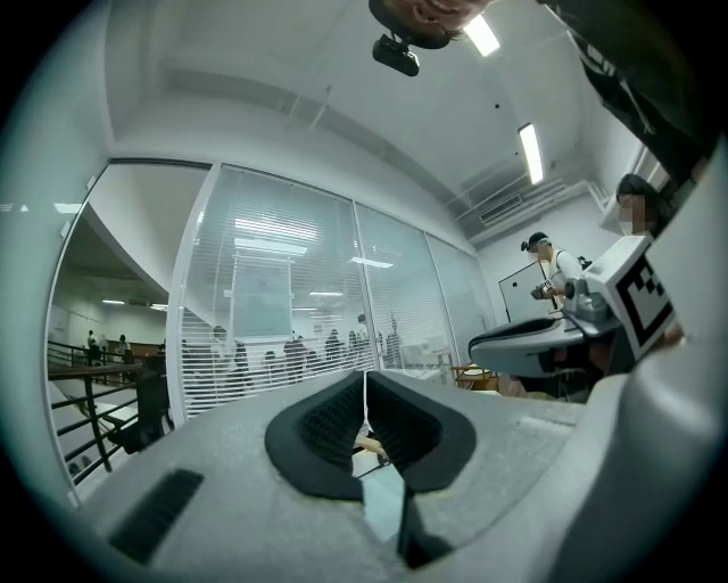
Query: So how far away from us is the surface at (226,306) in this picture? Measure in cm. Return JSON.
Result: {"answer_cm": 69.3}
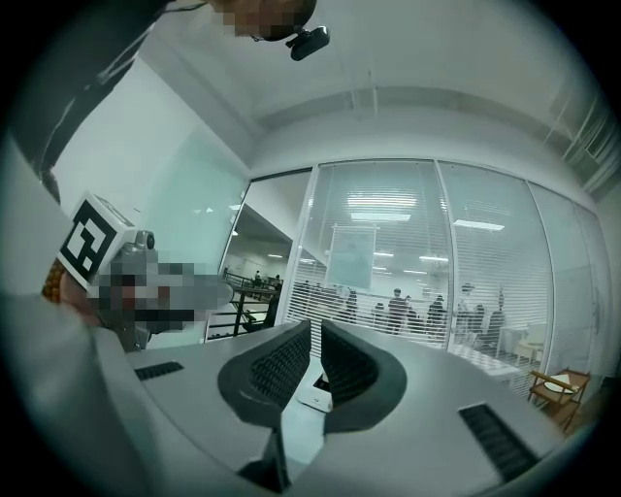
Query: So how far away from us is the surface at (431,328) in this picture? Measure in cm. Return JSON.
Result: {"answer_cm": 64.8}
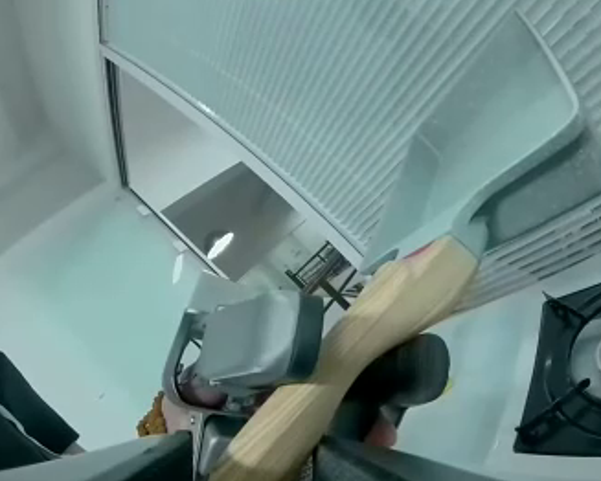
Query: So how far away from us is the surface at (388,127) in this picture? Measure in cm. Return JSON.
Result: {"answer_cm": 63.7}
